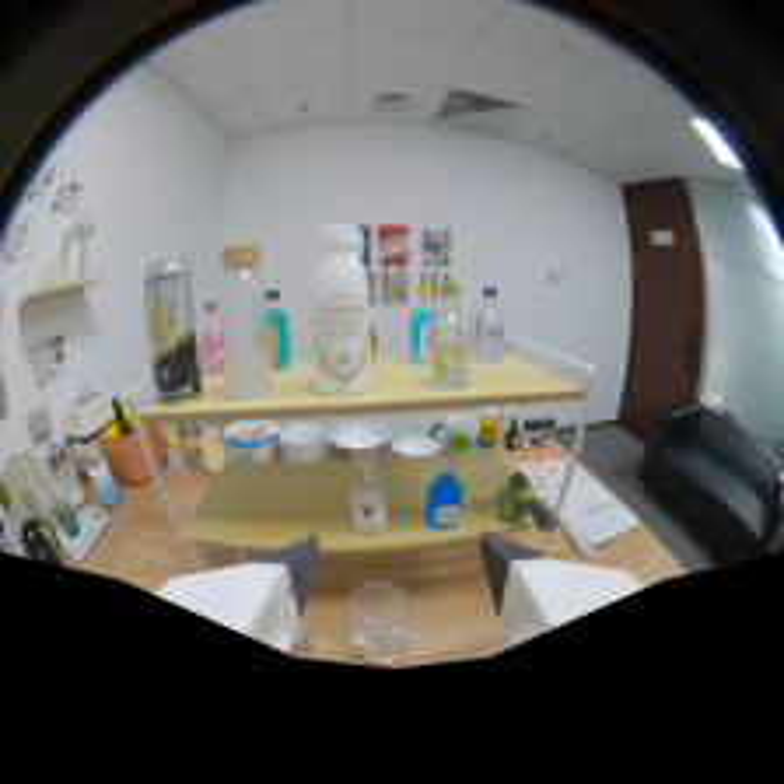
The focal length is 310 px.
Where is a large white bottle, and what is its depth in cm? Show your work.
Position in the image: (341, 309)
Opposite edges: (313, 309), (369, 309)
Span in the image = 369 - 313 = 56 px
Real span ≈ 4.7 cm
Distance from the camera = focal length * real span / span in the image = 310 * 4.7 / 56 = 26.0 cm
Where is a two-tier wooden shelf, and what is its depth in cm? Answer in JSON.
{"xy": [393, 397], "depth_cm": 26.4}
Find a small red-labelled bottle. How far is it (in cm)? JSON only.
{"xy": [369, 505], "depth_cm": 30.8}
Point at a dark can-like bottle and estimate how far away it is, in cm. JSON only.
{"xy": [169, 330], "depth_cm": 22.7}
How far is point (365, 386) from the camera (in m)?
0.28
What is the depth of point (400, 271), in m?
1.94
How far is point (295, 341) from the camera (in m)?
2.02
